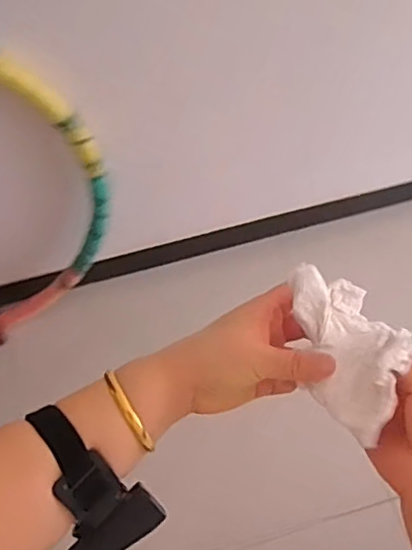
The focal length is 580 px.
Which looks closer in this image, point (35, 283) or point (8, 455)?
point (8, 455)

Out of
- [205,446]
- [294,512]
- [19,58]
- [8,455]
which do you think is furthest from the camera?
[205,446]

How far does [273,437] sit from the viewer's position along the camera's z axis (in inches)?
61.72

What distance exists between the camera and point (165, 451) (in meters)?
1.65

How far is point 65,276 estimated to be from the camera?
1490 millimetres

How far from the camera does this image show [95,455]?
0.37m

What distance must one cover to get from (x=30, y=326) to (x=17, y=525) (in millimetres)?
1208

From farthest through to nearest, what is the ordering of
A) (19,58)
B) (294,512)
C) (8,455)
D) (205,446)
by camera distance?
(205,446) → (294,512) → (19,58) → (8,455)

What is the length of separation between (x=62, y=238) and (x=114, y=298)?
0.21 m

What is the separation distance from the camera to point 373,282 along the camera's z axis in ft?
5.89

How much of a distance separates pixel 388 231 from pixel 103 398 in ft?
4.91

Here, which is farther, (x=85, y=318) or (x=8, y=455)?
(x=85, y=318)

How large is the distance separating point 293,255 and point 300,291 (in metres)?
1.30

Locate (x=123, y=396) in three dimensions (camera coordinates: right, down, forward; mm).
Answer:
(-55, 82, 390)

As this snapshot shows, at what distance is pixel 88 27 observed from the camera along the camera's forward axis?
4.607ft

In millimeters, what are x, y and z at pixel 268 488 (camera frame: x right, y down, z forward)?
(167, 576, 1538)

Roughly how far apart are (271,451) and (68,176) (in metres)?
0.90

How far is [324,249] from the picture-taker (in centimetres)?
172.2

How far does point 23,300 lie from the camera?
5.194 feet

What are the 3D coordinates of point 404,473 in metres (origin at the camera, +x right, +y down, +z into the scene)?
(0.130, 0.130, 0.371)

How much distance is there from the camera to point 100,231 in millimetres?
1388

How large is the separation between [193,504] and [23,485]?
1382 mm

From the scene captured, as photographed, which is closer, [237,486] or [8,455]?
[8,455]
